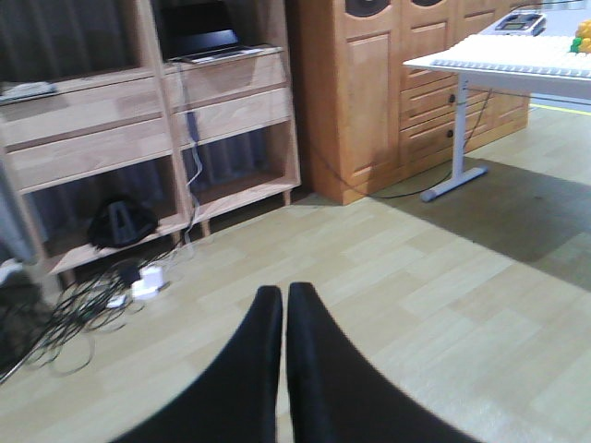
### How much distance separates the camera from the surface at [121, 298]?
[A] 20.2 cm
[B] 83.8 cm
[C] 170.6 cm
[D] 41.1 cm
C

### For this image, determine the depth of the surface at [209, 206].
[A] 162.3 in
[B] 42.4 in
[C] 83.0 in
C

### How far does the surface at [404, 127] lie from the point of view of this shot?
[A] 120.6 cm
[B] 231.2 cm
B

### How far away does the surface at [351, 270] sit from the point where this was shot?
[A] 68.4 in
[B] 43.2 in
A

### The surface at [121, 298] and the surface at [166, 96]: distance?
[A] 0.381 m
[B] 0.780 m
B

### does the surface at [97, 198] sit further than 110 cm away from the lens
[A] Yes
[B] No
A

